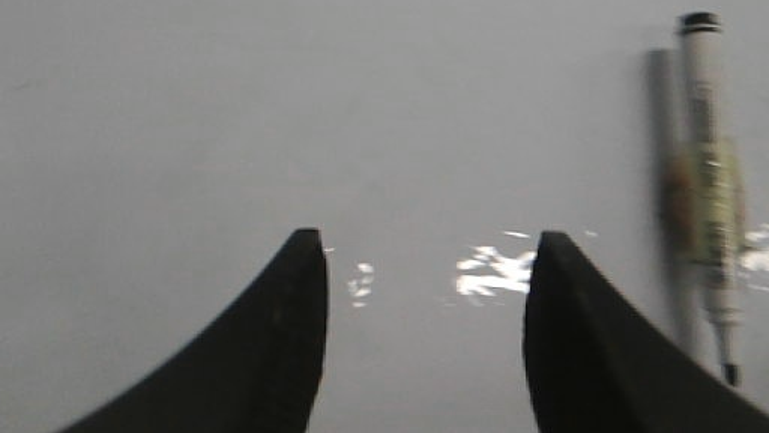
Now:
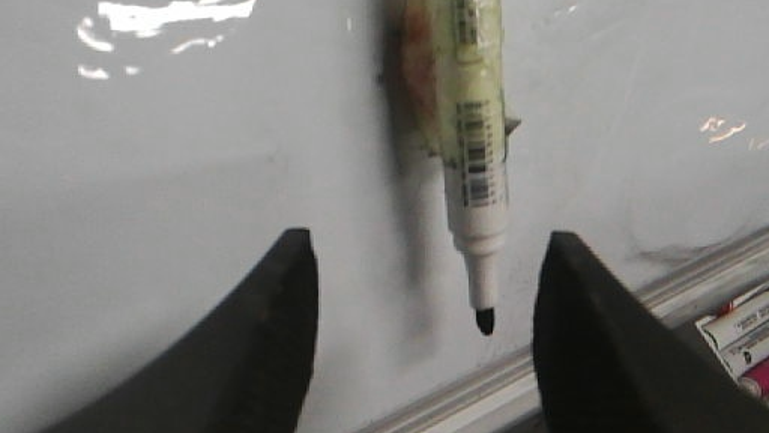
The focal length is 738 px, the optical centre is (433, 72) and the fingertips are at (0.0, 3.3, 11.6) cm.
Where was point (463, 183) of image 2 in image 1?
[708, 274]
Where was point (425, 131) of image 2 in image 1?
[691, 249]
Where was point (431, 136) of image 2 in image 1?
[692, 249]
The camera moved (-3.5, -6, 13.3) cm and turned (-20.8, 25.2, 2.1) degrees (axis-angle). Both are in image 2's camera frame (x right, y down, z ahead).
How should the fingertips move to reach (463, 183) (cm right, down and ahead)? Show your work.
In image 1: (708, 274)
Lens distortion: small
Without the rotation = (708, 274) rotated by (20.8, -25.2, -2.1) degrees = (367, -10)
Disparity in y = -10 - 183 = -193 px
Pixels from centre = -10 - 72 = -82 px
Depth = (focal length * move down - pixels from centre * move ahead) / disparity = (738 * (-6) - (-82) * 13.3) / (-193) = (-4428 - (-1090.6)) / (-193) = -3337.4 / (-193) = 17.3 cm
Right of the camera = (x - centre x) * depth / focal length = (463 - 433) * 17.3 / 738 = 0.7 cm
Down from the camera = (y - centre y) * depth / focal length = (183 - 72) * 17.3 / 738 = 2.6 cm
Offset = (right, down, depth) - fingertips = (0.7, 2.6, 17.3) - (0.0, 3.3, 11.6) = (0.7, -0.7, 5.7) cm
Would the fingertips close on that exact spot? no
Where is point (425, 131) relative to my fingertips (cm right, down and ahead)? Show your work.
In image 1: (691, 249)
Lens distortion: small
Without the rotation = (691, 249) rotated by (20.8, -25.2, -2.1) degrees = (353, -32)
Disparity in y = -32 - 131 = -163 px
Pixels from centre = -32 - 72 = -104 px
Depth = (focal length * move down - pixels from centre * move ahead) / disparity = (738 * (-6) - (-104) * 13.3) / (-163) = (-4428 - (-1383.2)) / (-163) = -3044.8 / (-163) = 18.7 cm
Right of the camera = (x - centre x) * depth / focal length = (425 - 433) * 18.7 / 738 = -0.2 cm
Down from the camera = (y - centre y) * depth / focal length = (131 - 72) * 18.7 / 738 = 1.5 cm
Offset = (right, down, depth) - fingertips = (-0.2, 1.5, 18.7) - (0.0, 3.3, 11.6) = (-0.2, -1.8, 7.1) cm
Would the fingertips close on that exact spot? no
